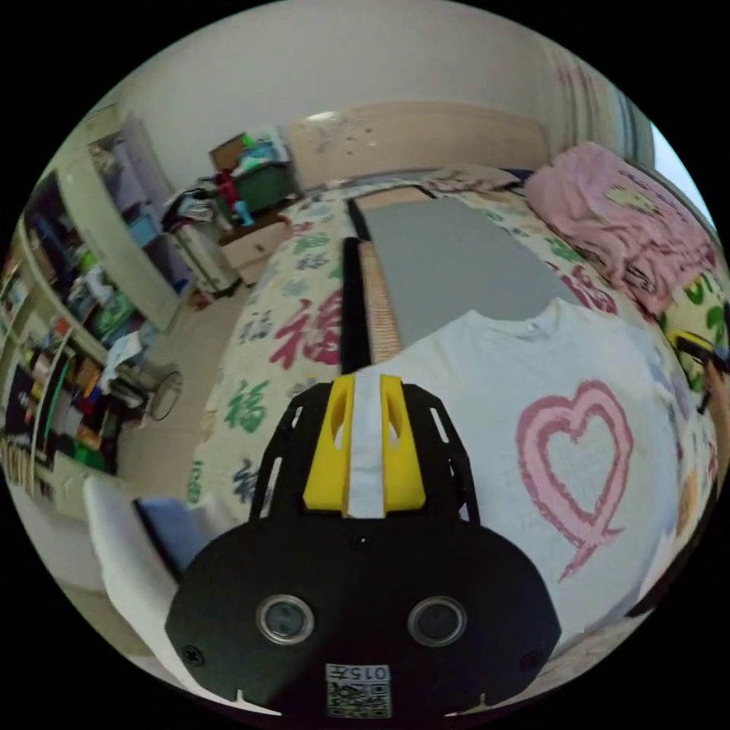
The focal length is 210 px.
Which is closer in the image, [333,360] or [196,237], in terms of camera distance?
[333,360]

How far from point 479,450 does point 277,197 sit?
1848 mm

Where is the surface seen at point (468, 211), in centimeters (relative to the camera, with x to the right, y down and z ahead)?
(43.3, -70.0, 70.8)

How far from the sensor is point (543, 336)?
0.335 m

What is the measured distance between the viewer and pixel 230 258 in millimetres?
1261

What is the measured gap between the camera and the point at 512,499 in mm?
220

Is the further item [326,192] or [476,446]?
[326,192]

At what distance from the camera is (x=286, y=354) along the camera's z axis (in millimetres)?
447

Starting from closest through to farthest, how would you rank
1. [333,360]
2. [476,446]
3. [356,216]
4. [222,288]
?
[476,446] < [333,360] < [356,216] < [222,288]

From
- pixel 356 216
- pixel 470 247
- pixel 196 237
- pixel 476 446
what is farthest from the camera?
pixel 196 237

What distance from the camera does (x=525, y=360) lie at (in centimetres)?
32.0

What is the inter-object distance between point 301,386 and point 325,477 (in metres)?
0.336

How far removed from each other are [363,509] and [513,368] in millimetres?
325

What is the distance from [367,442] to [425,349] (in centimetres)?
18.9

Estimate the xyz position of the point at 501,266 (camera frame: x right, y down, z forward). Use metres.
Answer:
(0.362, -0.289, 0.470)

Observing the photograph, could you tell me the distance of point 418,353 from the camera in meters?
0.370

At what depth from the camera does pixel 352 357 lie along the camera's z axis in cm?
38.0

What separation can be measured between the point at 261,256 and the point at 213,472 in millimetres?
1480

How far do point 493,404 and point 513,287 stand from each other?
32.8 cm

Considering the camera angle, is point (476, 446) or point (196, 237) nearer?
point (476, 446)

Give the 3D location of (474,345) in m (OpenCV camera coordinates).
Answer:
(0.191, -0.050, 0.354)

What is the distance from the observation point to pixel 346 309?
44.7 centimetres

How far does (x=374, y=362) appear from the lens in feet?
1.249
